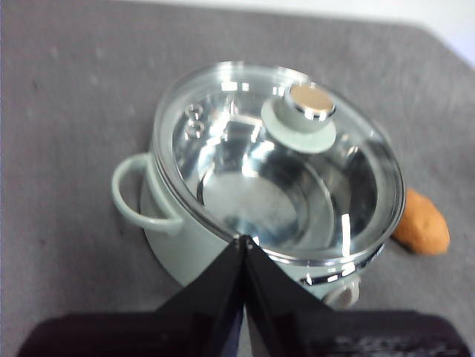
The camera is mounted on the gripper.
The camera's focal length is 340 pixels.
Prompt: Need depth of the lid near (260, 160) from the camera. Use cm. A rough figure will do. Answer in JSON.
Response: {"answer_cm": 42}

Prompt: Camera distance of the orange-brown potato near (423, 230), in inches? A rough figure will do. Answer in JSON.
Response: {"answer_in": 17}

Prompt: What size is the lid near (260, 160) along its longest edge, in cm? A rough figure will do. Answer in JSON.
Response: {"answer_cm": 23}

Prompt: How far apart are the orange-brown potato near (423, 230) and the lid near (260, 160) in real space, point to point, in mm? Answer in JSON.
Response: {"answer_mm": 231}

